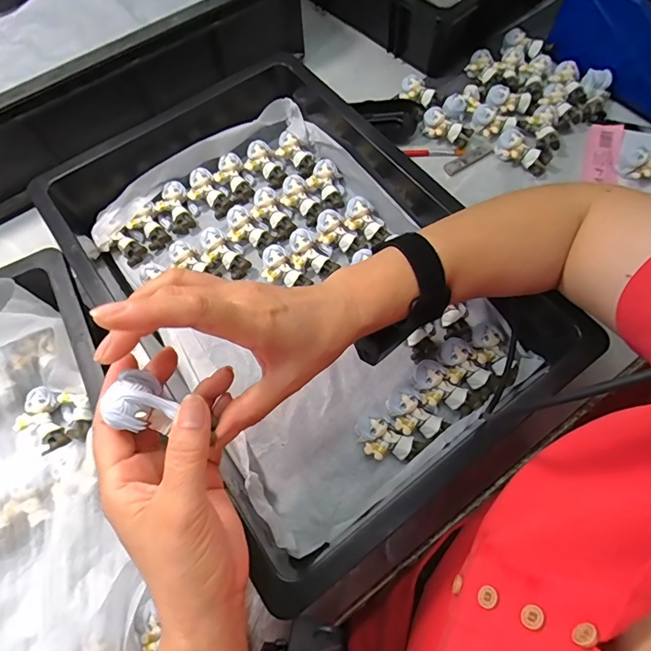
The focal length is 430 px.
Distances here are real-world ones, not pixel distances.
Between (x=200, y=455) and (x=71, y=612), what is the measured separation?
0.187 m

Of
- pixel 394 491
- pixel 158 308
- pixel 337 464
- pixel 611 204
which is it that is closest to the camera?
pixel 158 308

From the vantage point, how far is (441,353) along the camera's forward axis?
1.322ft

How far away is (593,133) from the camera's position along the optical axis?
0.469 meters

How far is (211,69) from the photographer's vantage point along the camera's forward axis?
1.731 feet

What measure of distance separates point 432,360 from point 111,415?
269mm

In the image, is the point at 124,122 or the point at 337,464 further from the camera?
the point at 124,122

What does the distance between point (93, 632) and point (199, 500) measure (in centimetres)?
20.3

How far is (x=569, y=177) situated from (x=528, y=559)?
40.3 centimetres

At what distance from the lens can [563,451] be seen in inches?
9.56

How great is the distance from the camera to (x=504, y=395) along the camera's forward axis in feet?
1.257

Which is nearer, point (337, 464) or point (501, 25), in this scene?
point (337, 464)

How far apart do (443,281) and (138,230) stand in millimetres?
343

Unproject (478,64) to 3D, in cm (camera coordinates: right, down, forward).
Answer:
(18.2, -31.1, 51.2)

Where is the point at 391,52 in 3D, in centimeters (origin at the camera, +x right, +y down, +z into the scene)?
(8.6, -35.6, 56.2)

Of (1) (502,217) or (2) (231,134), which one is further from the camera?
(2) (231,134)

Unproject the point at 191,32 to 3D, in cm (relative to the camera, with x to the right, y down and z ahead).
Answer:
(-14.9, -32.5, 47.8)

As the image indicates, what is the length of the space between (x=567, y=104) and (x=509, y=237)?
285 millimetres

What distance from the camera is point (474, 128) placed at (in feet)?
1.651

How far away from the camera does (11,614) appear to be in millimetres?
317

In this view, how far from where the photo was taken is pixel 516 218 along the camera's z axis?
30.0 cm

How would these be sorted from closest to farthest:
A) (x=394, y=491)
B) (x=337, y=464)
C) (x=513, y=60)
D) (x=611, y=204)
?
(x=611, y=204)
(x=394, y=491)
(x=337, y=464)
(x=513, y=60)

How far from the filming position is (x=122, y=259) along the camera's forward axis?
46.8cm
